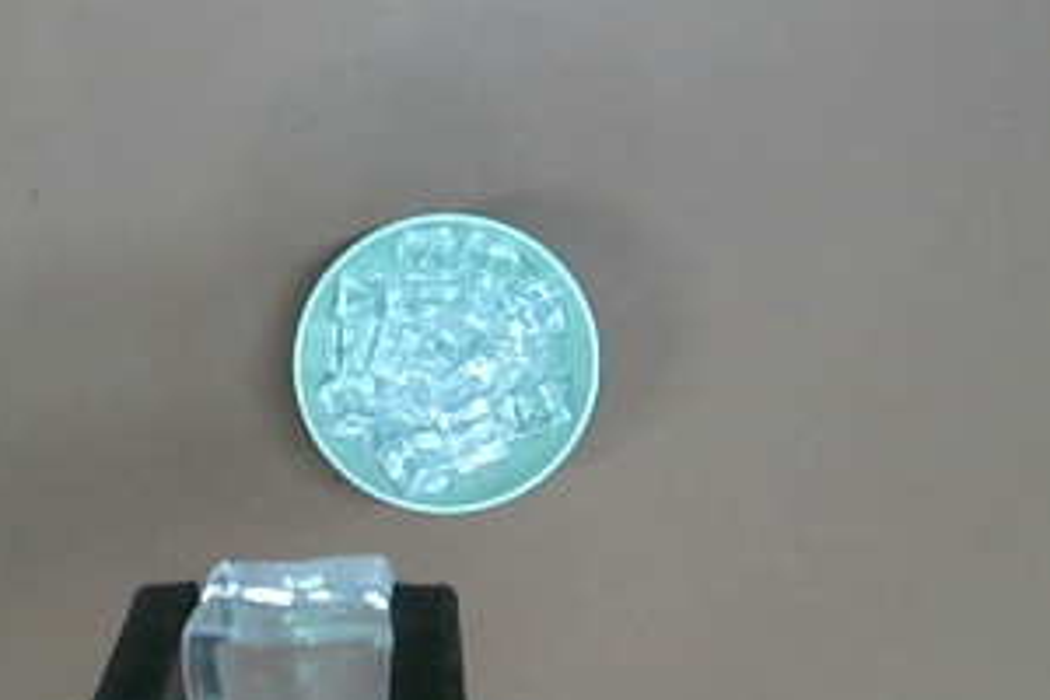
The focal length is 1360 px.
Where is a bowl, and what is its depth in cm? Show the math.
Pixel: (449, 365)
Edges: (292, 364), (600, 364)
Size in the image = 600 − 292 = 308 px
Actual size ≈ 13.6 cm
Distance from the camera = focal length × actual size ÷ size in the image = 1360 × 13.6 ÷ 308 = 60.1 cm
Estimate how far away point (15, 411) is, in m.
0.645
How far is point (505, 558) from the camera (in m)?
0.653
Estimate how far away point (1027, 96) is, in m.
0.631
